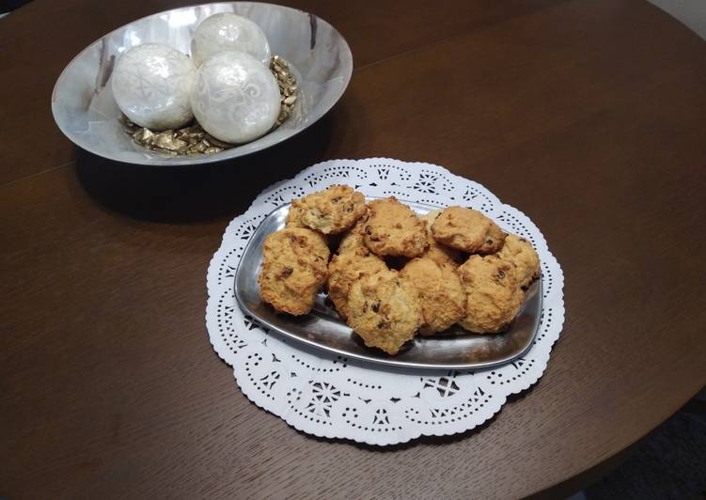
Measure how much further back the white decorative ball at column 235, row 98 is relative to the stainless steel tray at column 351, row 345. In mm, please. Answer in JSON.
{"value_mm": 108}

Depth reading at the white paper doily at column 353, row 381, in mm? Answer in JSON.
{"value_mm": 643}

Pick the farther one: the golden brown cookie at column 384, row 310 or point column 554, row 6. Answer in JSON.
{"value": "point column 554, row 6"}

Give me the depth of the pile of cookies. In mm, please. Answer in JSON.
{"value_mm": 695}

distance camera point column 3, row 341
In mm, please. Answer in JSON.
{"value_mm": 684}

